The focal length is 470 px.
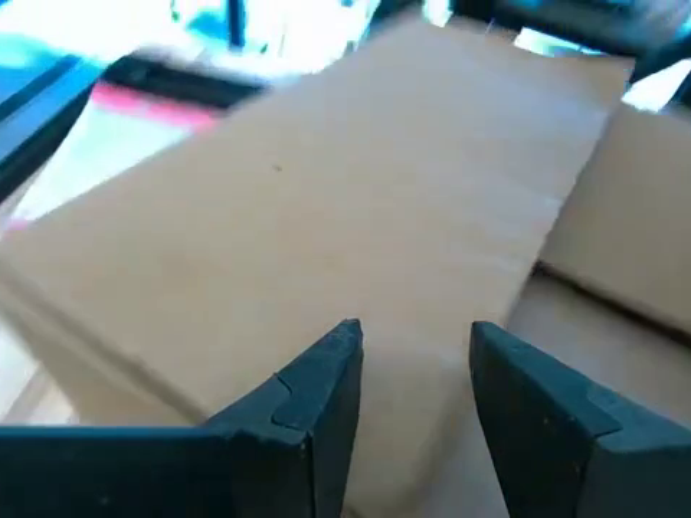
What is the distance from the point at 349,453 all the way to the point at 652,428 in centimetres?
5.2

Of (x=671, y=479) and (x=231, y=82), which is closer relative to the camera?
(x=671, y=479)

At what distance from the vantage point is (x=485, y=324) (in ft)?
0.330

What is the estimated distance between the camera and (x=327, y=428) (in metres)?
0.067

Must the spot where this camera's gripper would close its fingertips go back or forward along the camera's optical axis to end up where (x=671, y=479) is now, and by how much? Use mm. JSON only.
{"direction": "back", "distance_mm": 67}

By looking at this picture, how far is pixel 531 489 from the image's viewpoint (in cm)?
7.2

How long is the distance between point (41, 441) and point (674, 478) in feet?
0.180

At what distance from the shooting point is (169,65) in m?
0.706

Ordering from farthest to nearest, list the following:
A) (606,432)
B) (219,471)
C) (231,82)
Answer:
(231,82), (606,432), (219,471)

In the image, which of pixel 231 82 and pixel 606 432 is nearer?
pixel 606 432

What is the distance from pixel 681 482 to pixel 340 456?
0.052 meters

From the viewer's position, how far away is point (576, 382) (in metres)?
0.071

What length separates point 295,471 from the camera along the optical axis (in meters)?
0.052

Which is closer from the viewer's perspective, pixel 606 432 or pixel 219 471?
pixel 219 471

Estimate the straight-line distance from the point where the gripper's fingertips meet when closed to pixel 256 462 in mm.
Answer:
72

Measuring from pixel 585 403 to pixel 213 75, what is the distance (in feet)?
2.415

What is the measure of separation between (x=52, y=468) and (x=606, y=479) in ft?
0.183

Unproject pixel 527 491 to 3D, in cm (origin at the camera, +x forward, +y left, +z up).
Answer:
(7.3, -2.9, -3.8)

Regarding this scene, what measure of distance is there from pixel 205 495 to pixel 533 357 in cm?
6.3

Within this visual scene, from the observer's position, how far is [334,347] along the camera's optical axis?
0.087 metres

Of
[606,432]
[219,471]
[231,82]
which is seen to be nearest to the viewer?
[219,471]

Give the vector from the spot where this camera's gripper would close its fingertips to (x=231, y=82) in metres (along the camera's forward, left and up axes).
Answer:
(0.587, 0.184, 0.279)

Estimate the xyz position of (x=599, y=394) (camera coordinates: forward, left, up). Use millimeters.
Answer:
(67, -38, -20)

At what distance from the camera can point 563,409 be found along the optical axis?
0.207 ft

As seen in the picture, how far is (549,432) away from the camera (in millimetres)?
65

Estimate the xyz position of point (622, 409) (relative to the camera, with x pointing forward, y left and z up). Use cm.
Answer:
(6.2, -3.9, -2.1)
